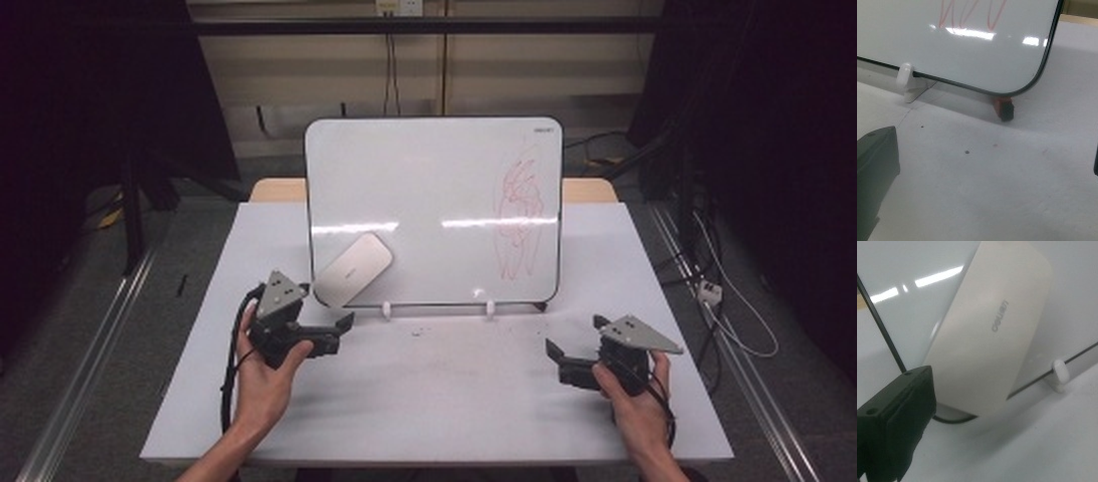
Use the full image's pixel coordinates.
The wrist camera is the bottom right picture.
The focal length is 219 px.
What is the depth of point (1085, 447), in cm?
18.1
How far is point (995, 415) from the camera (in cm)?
20.0
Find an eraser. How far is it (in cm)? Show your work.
Position in the image: (991, 332)
Edges: (949, 308), (1030, 342)
Span in the image = sqrt((1030 - 949)^2 + (342 - 308)^2) = 88 px
Actual span: about 6.0 cm
Distance = focal length * actual span / span in the image = 219 * 6.0 / 88 = 14.9 cm
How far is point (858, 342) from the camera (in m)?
0.270
